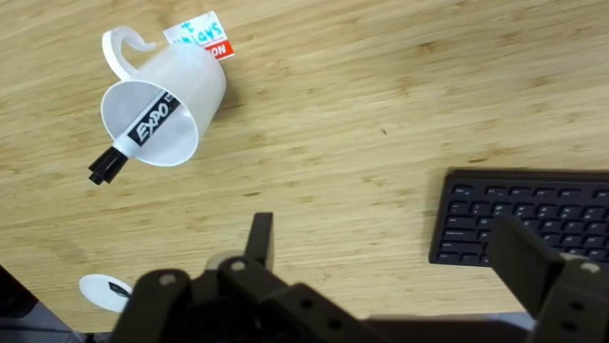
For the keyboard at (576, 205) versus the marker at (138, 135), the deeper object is the keyboard.
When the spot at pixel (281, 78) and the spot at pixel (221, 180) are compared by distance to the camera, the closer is the spot at pixel (281, 78).
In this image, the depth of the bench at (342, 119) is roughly 0.359 meters.
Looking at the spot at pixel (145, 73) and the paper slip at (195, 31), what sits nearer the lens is the spot at pixel (145, 73).
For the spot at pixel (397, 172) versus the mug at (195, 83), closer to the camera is the mug at (195, 83).
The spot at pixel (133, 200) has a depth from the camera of 0.474 meters.
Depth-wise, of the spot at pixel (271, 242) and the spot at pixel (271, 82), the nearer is the spot at pixel (271, 242).
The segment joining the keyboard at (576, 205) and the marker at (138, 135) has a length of 0.375 meters.
